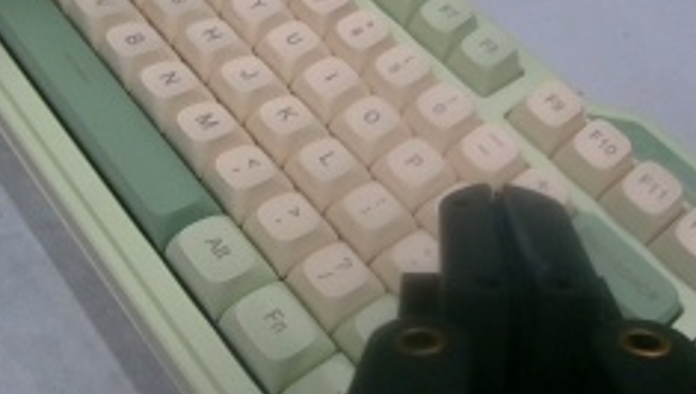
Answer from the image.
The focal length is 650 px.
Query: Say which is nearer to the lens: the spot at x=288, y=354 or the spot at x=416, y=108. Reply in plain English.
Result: Of the spot at x=288, y=354 and the spot at x=416, y=108, nearest the camera position is the spot at x=288, y=354.
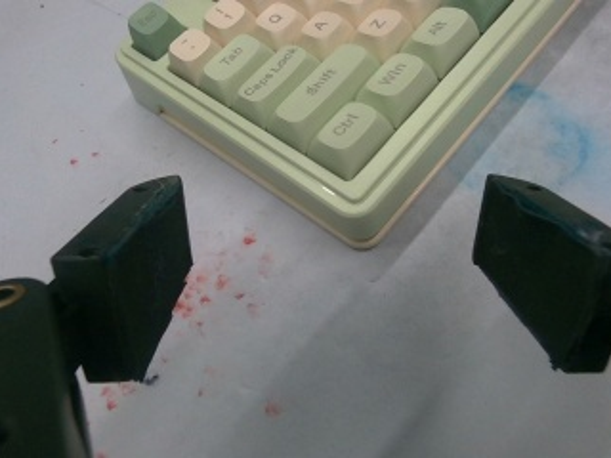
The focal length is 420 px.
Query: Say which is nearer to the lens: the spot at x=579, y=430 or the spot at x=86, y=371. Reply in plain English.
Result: Of the spot at x=579, y=430 and the spot at x=86, y=371, nearest the camera position is the spot at x=86, y=371.
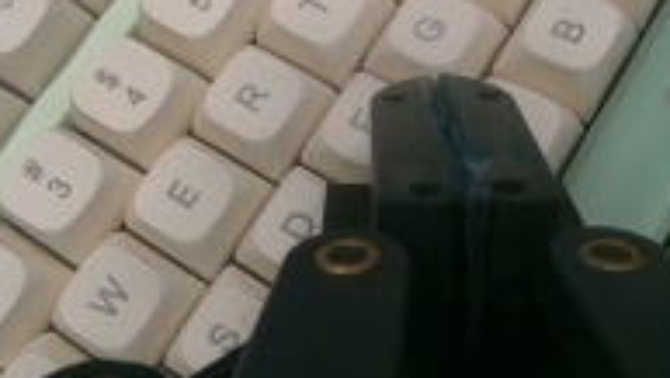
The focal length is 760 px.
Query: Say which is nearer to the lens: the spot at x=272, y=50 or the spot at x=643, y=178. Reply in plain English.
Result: Of the spot at x=272, y=50 and the spot at x=643, y=178, nearest the camera position is the spot at x=643, y=178.
